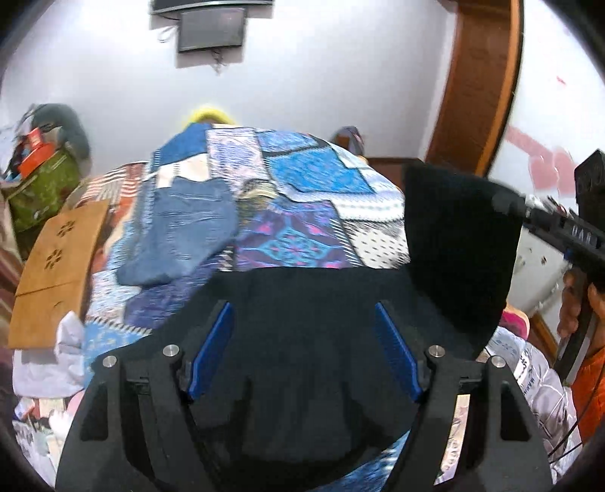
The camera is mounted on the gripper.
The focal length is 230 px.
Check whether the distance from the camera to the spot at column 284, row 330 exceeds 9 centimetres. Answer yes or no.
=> Yes.
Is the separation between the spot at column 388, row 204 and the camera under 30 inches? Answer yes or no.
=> Yes.
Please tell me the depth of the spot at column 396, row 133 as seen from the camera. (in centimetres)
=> 192.8
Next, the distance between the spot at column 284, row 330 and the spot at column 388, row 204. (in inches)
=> 16.8
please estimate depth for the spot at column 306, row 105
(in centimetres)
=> 146.3
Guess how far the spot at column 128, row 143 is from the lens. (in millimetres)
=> 1092
